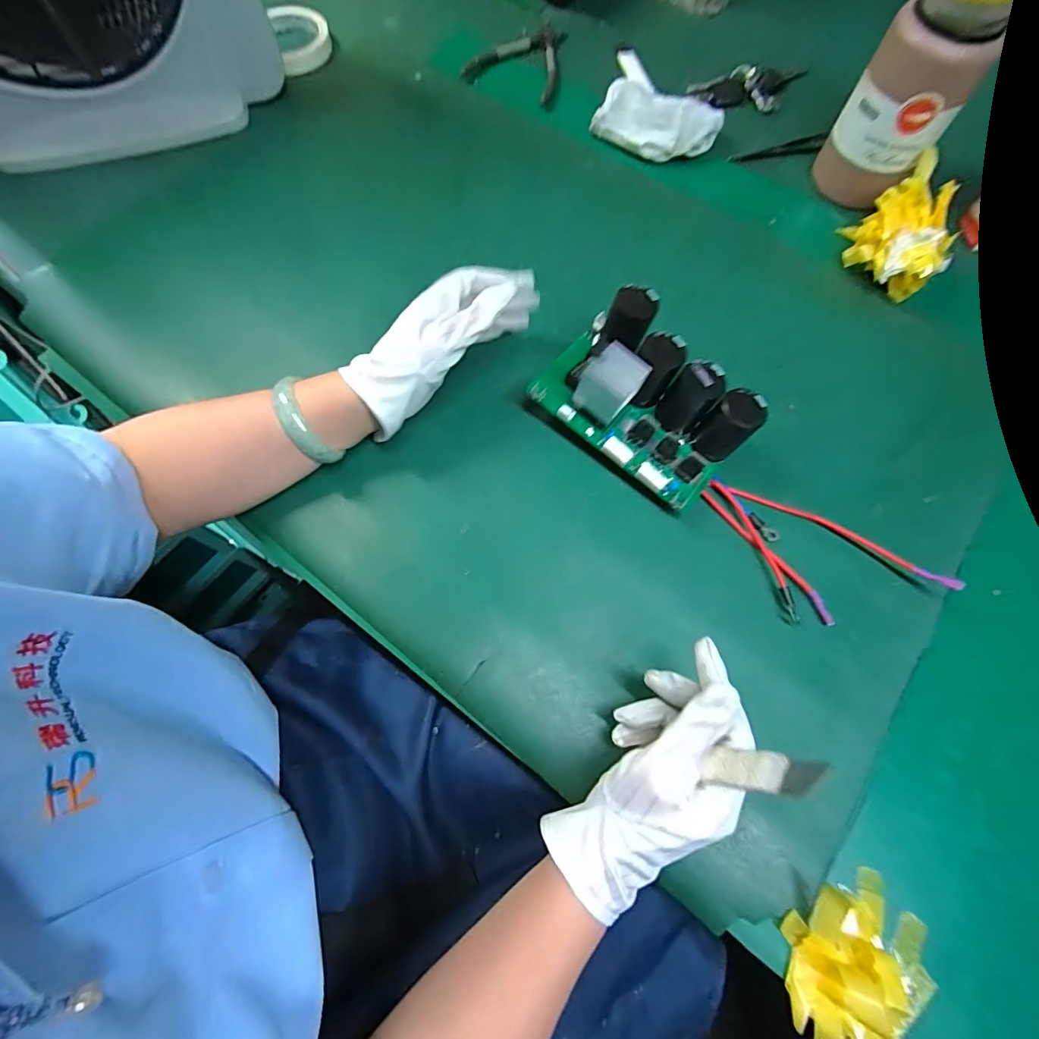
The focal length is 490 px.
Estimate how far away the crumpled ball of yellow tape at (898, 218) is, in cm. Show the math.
Edge pixels: (864, 271), (959, 183)
Real span across the line of sight ≈ 12.1 cm
Span in pixels = sqrt((959 - 864)^2 + (271 - 183)^2) = 129 px
Distance from the camera = focal length * real span / span in pixels = 490 * 12.1 / 129 = 46.0 cm
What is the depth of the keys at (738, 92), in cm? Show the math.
Edge pixels: (685, 95), (806, 71)
Real span across the line of sight ≈ 14.1 cm
Span in pixels = sqrt((806 - 685)^2 + (95 - 71)^2) = 123 px
Distance from the camera = focal length * real span / span in pixels = 490 * 14.1 / 123 = 56.2 cm
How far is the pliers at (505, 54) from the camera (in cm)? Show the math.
Edge pixels: (463, 65), (555, 96)
Real span across the line of sight ≈ 11.4 cm
Span in pixels = sqrt((555 - 463)^2 + (96 - 65)^2) = 97 px
Distance from the camera = focal length * real span / span in pixels = 490 * 11.4 / 97 = 57.6 cm
